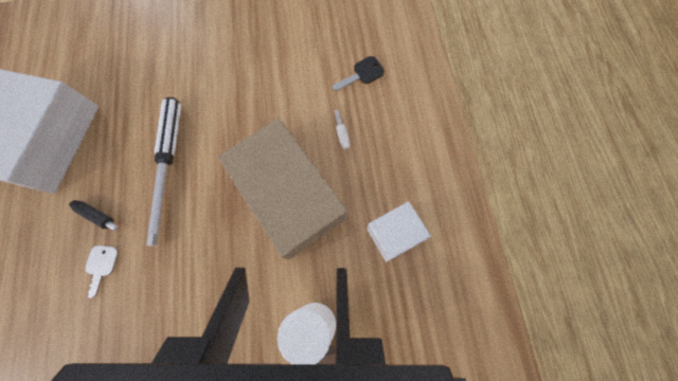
The cylinder at (306, 333) is at a depth of 20.0 cm.
The straight-line distance between the key at (101, 265) and the box at (283, 188) is 17.8 cm.
The camera is separated from the screwdriver at (163, 161) by 28.5 cm.
The block at (397, 231) appears at a camera distance of 23.7 cm.
The box at (283, 188) lies at roughly 25.1 cm from the camera.
Of the two, the plug at (341, 132) and pixel (494, 122), the one nearest the camera is the plug at (341, 132).
Measured from the camera, pixel (90, 191) is 29.5 cm away.
Relative to the camera, the key at (101, 265) sits at a depth of 27.2 cm.
